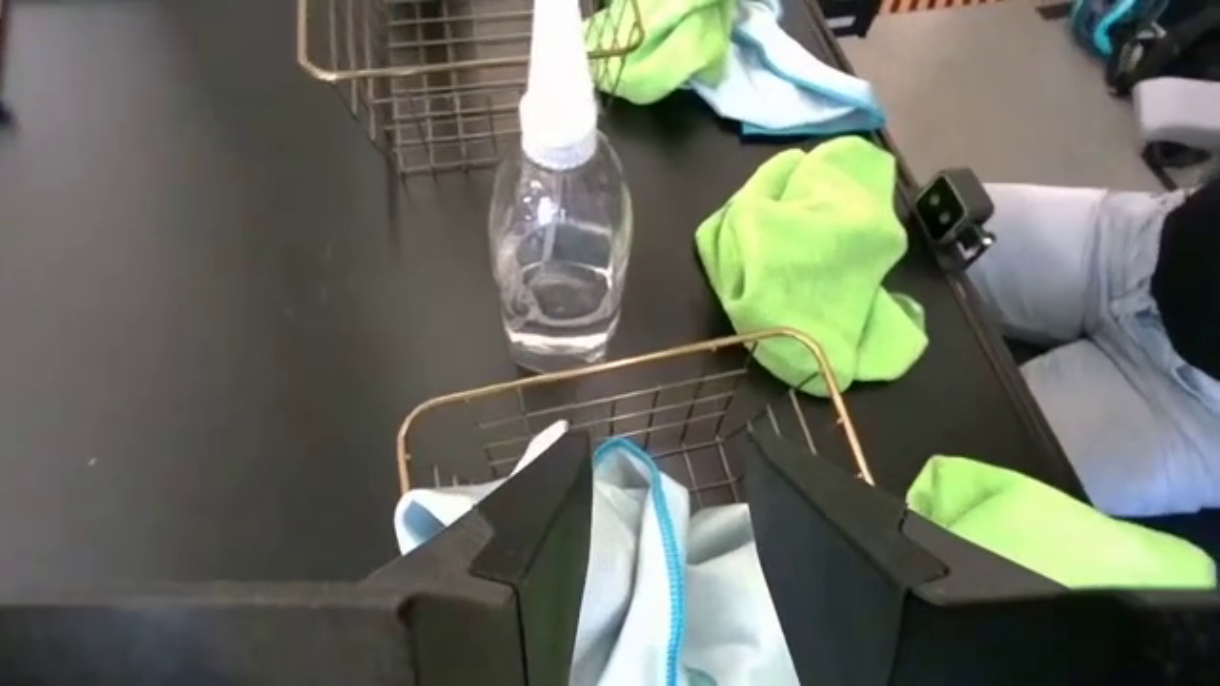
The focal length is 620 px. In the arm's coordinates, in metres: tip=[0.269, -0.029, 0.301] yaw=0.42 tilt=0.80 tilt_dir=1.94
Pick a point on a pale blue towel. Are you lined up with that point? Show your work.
Pale blue towel: pixel (679, 622)
Where the gripper would land, going straight down: (616, 576)
Gap right in the image ≈ 0.030 m
Gap up in the image ≈ -0.020 m
Image right, in the arm's axes = (cos(yaw), sin(yaw)) = (cos(0.42), sin(0.42)) = (0.913, 0.408)
Image up, in the arm's axes = (-sin(yaw), cos(yaw)) = (-0.408, 0.913)
Move = gap right × image right + gap up × image up = 0.030 × (0.913, 0.408) + (-0.020) × (-0.408, 0.913) = (0.036, -0.006) m
Goal = tip + move = (0.269, -0.029) + (0.036, -0.006) = (0.305, -0.035) m
Length of the move = √(0.036² + (-0.006)²) = 0.036 m
Lined up (within 0.02 m)? 0.036 ≥ 0.02, so no
